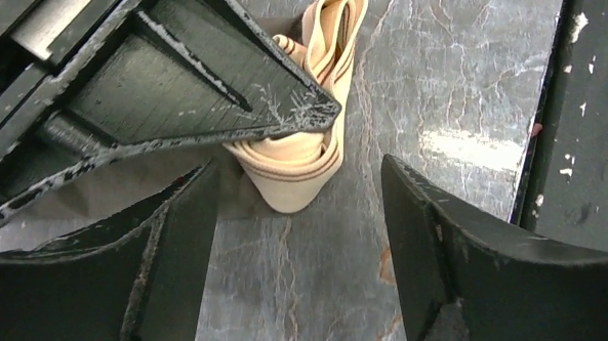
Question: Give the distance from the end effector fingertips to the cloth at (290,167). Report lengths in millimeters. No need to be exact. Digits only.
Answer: 5

